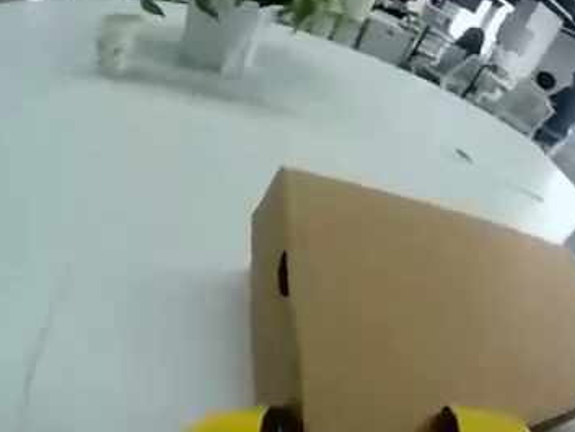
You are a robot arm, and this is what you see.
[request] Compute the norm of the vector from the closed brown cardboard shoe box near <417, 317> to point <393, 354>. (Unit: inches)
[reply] Close to 1.0 in.
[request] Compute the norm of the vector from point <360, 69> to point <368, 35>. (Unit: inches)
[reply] Close to 95.5 in.
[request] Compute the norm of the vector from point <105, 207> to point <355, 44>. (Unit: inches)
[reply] Close to 124.4 in.
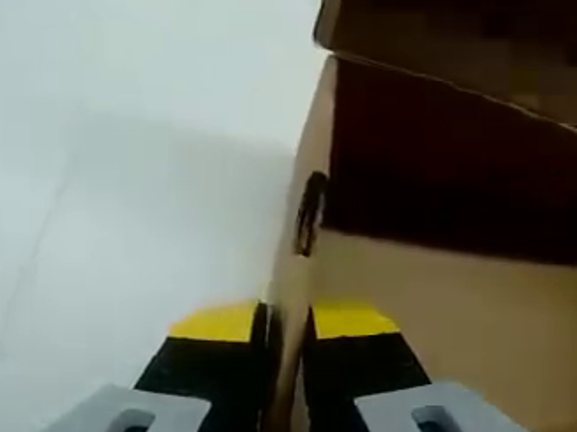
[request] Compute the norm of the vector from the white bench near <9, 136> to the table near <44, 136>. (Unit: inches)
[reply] Close to 1.1 in.
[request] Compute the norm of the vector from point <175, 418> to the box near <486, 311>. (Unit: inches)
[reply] Close to 7.3 in.
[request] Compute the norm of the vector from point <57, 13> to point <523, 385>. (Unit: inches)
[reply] Close to 18.2 in.
